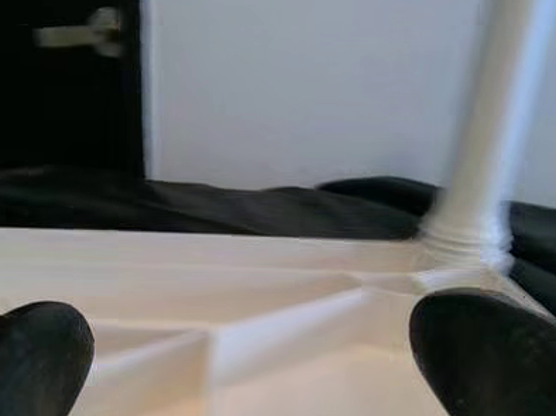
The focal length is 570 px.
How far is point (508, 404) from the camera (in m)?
0.074
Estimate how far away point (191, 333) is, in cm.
24.9
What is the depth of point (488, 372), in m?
0.079
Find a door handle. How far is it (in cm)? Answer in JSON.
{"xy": [86, 35], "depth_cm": 77.5}
